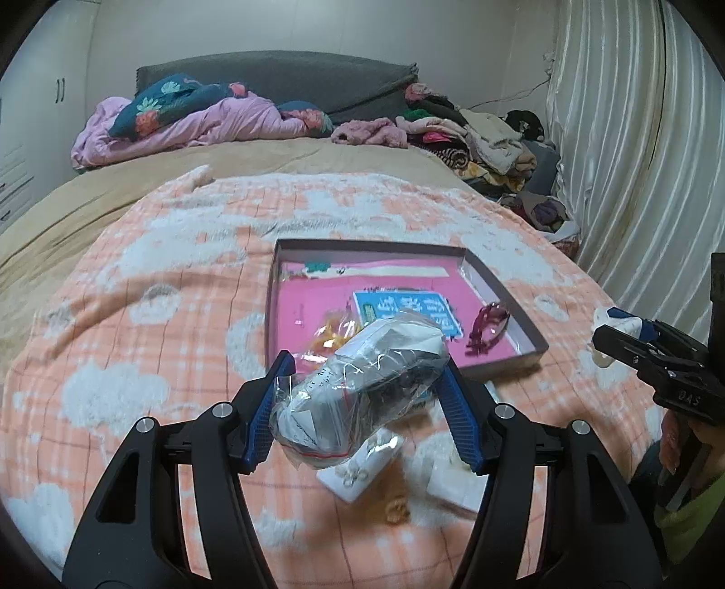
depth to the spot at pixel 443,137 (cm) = 146.7
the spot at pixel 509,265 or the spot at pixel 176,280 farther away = spot at pixel 509,265
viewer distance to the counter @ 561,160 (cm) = Can't see any counter.
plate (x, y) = Can't see any plate.
